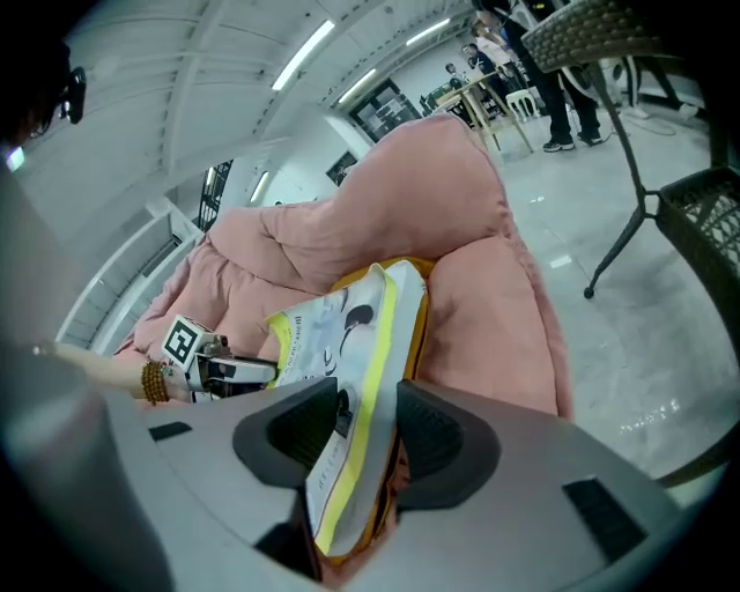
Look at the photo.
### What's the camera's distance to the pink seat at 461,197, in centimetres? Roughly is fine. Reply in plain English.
The pink seat at 461,197 appears at a camera distance of 16 cm.

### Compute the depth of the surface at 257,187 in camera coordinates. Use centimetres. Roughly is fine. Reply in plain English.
Looking through the camera, the surface at 257,187 is about 426 cm away.

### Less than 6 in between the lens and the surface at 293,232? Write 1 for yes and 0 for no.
0

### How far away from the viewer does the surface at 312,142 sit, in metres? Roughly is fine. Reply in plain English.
The estimated depth of the surface at 312,142 from the camera is 3.53 m.

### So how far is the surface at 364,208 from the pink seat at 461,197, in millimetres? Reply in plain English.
Measured in 3D, the distance from the surface at 364,208 to the pink seat at 461,197 is 115 mm.

